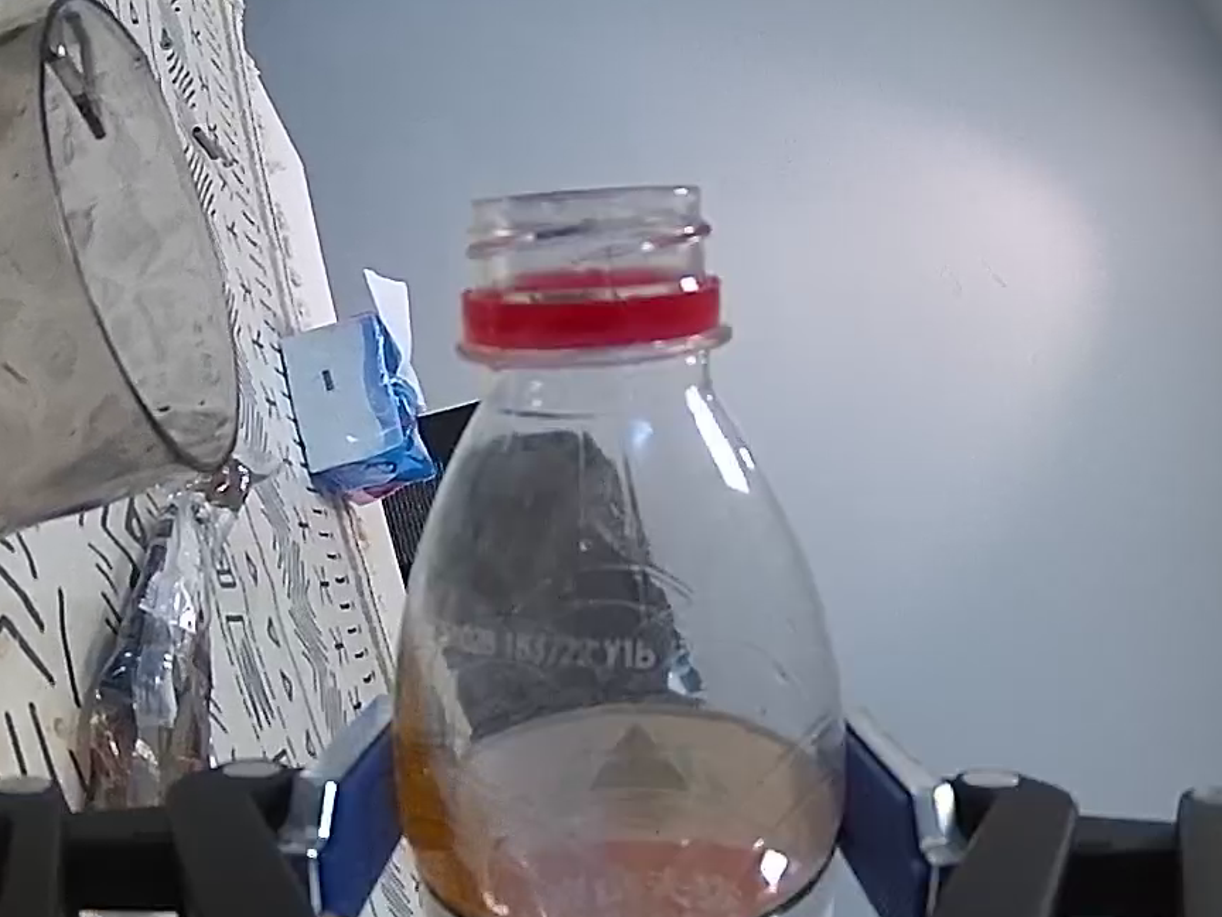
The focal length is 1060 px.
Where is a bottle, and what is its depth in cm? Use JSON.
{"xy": [617, 688], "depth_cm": 10.8}
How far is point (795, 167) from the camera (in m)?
1.840
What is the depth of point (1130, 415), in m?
1.781
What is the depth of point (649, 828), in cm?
10.8
